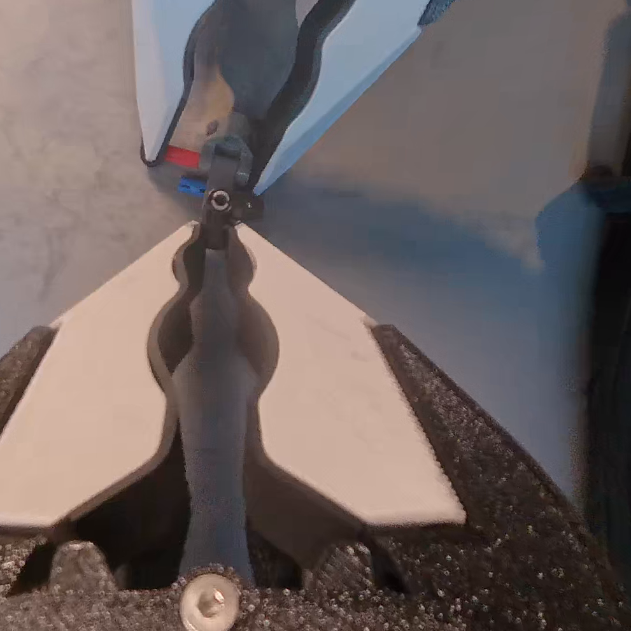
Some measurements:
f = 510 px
Distance between the surface at 258,507 and the surface at 142,166 please
A. 0.11m B. 0.08m C. 0.05m
A. 0.11m
Which one is more in the foreground, the surface at 142,166 or the surface at 440,542?
A. the surface at 142,166 B. the surface at 440,542
B. the surface at 440,542
Tell me the distance between the surface at 107,555 and the surface at 462,318.
A. 0.48m B. 0.33m C. 0.23m D. 0.16m
D. 0.16m
Using depth, how far is the surface at 91,181 from the surface at 435,446?
A. 0.23m B. 0.12m
B. 0.12m
